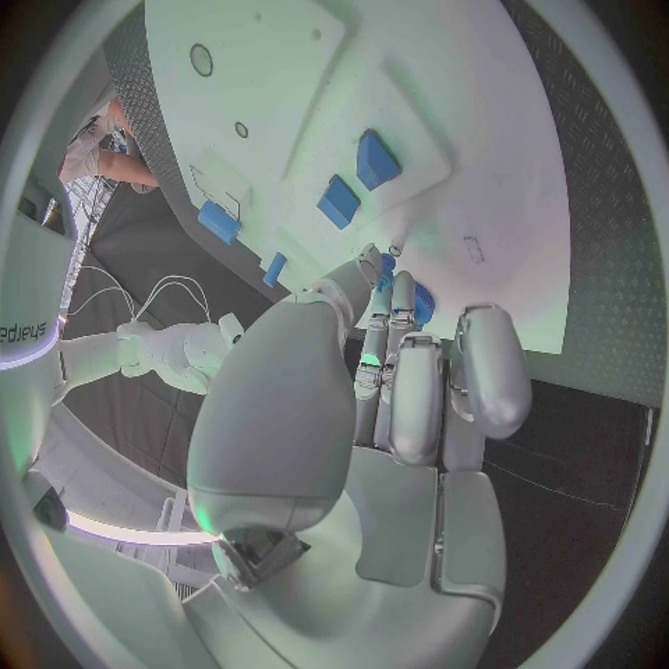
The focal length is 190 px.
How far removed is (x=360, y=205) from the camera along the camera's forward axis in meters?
0.113

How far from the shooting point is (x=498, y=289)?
0.104 meters

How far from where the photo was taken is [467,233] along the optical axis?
0.091 meters

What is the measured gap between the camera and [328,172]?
10.4 centimetres

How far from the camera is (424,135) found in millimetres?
61

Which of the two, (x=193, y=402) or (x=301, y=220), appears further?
(x=193, y=402)

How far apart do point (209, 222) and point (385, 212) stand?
24.9 centimetres

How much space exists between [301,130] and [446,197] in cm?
8.7

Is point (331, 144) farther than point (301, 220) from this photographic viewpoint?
No

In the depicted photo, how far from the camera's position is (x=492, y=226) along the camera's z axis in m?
0.077

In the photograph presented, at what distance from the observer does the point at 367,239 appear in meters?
0.146

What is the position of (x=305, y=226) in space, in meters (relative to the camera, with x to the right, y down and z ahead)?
(-0.031, -0.087, 0.174)

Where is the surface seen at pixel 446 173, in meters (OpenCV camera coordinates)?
(0.053, -0.063, 0.069)

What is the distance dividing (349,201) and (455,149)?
6.5 cm

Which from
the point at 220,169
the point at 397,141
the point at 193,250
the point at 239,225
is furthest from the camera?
the point at 193,250

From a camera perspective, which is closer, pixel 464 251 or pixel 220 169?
pixel 464 251

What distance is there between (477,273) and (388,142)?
0.092 metres

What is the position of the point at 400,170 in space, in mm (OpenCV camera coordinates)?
(33, -68, 80)

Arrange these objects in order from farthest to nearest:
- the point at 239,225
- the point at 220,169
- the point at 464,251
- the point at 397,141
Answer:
the point at 239,225
the point at 220,169
the point at 464,251
the point at 397,141

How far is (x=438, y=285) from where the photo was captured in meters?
0.141

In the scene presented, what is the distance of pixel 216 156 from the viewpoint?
13.2 cm

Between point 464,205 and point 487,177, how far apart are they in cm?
1.9

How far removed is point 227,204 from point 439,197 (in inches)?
8.12
